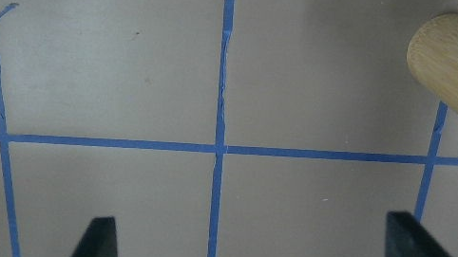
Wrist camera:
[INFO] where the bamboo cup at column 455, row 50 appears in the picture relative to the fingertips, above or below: above
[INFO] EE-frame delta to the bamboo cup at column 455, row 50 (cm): right by 19, up by 5, forward by 22
